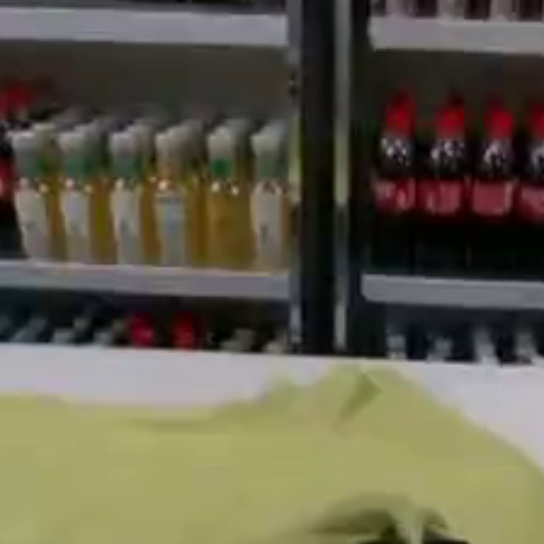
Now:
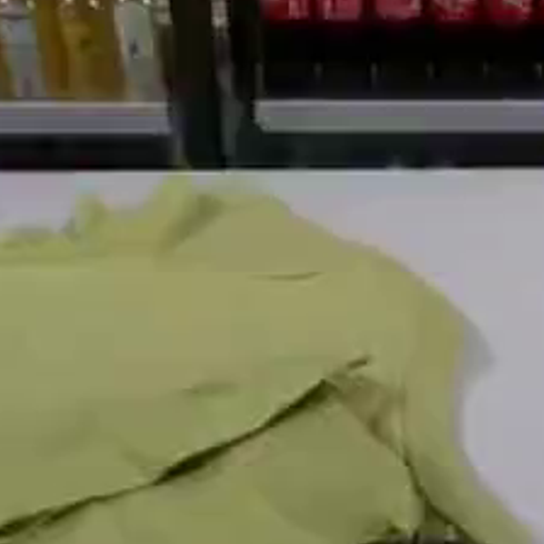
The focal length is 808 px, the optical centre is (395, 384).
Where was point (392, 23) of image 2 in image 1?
[485, 217]
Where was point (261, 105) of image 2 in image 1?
[367, 279]
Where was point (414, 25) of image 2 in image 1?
[504, 219]
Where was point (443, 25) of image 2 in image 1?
[529, 220]
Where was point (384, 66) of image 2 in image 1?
[477, 251]
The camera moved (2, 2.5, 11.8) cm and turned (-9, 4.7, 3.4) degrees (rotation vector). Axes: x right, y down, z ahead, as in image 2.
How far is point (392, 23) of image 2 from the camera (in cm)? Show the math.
Same point in image 1: (485, 217)
Lens distortion: small
Without the rotation = (485, 217) rotated by (9, -4.7, -3.4) degrees = (407, 77)
Disparity in y = 77 - 23 = 54 px
Pixels from centre = 77 - 384 = -307 px
Depth = (focal length × move down - pixels from centre × move ahead) / disparity = (808 × 2.5 - (-307) × 11.8) / 54 = (2020 - (-3622.6)) / 54 = 5642.6 / 54 = 104.5 cm
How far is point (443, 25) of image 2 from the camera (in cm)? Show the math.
Same point in image 1: (529, 220)
Lens distortion: small
Without the rotation = (529, 220) rotated by (9, -4.7, -3.4) degrees = (452, 79)
Disparity in y = 79 - 25 = 54 px
Pixels from centre = 79 - 384 = -305 px
Depth = (focal length × move down - pixels from centre × move ahead) / disparity = (808 × 2.5 - (-305) × 11.8) / 54 = (2020 - (-3599)) / 54 = 5619 / 54 = 104.1 cm
